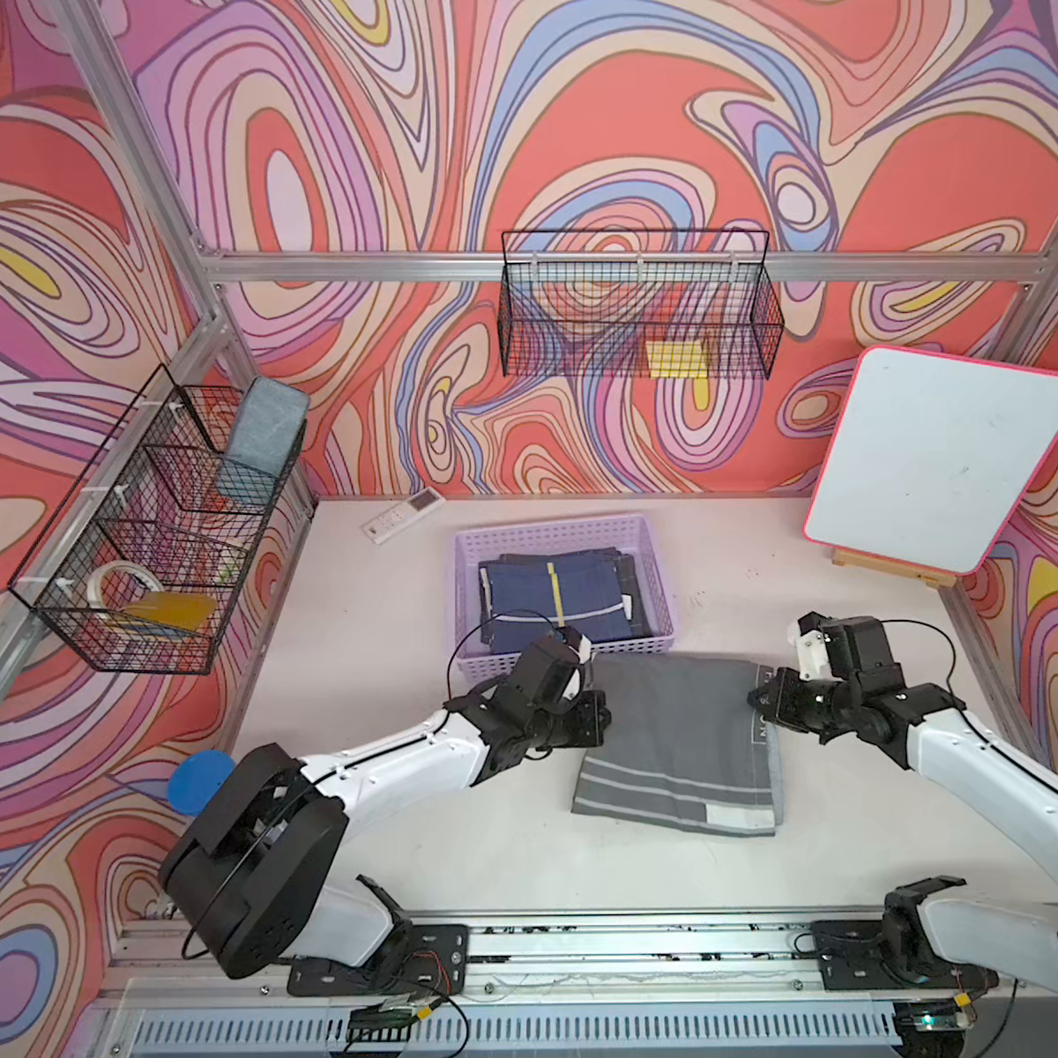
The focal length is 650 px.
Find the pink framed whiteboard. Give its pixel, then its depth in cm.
(930, 494), 98.5 cm
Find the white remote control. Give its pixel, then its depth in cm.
(418, 507), 119.1 cm
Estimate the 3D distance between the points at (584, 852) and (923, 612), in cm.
68.7
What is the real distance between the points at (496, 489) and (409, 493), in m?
0.170
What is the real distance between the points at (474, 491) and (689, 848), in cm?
74.3
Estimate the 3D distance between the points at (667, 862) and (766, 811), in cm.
14.3
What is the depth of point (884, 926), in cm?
68.7
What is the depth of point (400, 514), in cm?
118.1
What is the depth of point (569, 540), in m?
1.109
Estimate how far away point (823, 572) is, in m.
1.117
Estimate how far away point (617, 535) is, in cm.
111.3
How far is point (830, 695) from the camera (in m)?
0.737
